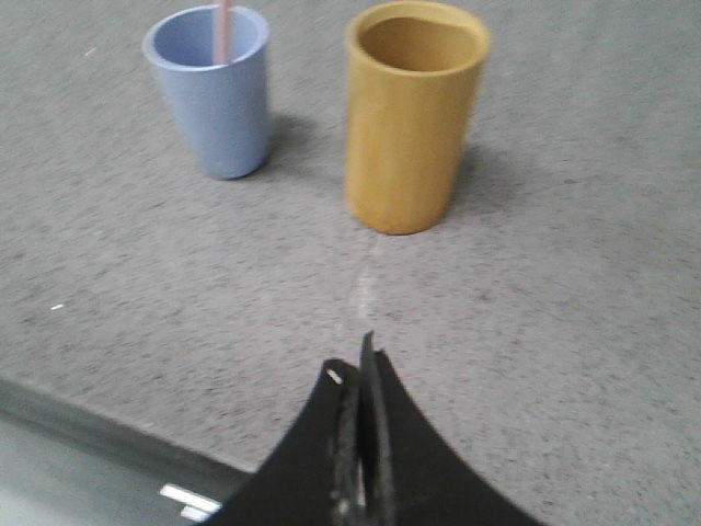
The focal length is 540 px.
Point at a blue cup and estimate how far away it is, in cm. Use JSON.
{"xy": [217, 101], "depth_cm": 35.5}
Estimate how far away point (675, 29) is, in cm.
55.7
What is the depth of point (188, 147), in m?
0.451
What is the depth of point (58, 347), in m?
0.335
